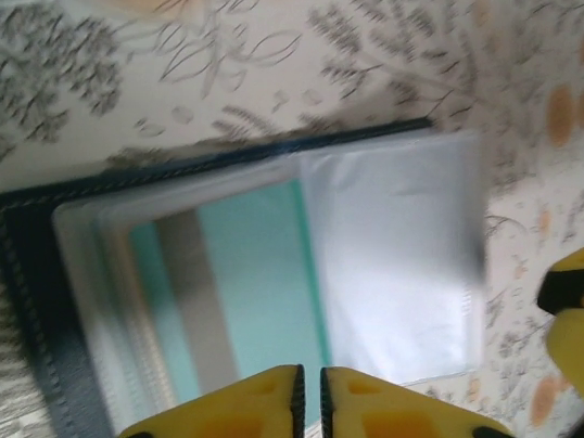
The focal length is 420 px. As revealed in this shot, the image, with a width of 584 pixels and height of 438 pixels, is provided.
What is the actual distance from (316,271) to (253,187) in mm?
38

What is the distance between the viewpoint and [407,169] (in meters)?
0.16

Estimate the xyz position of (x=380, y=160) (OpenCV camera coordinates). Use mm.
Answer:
(32, -21, 153)

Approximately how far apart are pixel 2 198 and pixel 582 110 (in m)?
0.33

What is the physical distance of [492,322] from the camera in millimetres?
240

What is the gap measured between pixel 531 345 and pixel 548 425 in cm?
8.9

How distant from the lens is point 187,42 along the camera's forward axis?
0.396 ft

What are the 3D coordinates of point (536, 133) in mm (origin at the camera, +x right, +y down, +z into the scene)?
(145, -51, 246)

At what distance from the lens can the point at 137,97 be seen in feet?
0.38

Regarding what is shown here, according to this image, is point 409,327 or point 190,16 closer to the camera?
point 190,16

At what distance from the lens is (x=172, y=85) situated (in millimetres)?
119

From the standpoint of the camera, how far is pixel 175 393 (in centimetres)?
12.0

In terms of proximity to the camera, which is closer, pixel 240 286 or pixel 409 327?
pixel 240 286

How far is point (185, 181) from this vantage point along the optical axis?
11.8cm

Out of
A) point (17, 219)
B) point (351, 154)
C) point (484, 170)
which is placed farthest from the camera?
point (484, 170)

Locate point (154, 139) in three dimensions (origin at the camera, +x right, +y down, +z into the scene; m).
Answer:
(-0.038, -0.022, 0.118)

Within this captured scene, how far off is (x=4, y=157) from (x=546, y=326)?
319 millimetres

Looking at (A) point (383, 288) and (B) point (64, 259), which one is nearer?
(B) point (64, 259)

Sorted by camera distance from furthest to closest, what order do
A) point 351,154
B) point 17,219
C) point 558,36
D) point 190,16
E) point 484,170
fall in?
point 558,36 > point 484,170 > point 351,154 > point 190,16 > point 17,219

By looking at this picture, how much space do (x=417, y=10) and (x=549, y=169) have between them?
151mm

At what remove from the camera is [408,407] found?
0.07 metres

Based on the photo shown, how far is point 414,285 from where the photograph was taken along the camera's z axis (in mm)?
165

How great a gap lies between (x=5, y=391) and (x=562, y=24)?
31.8 centimetres
